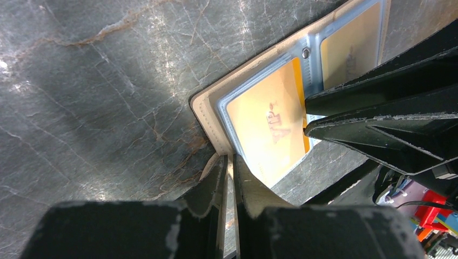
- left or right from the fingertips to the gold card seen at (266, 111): right
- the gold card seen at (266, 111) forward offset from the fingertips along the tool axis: 19 mm
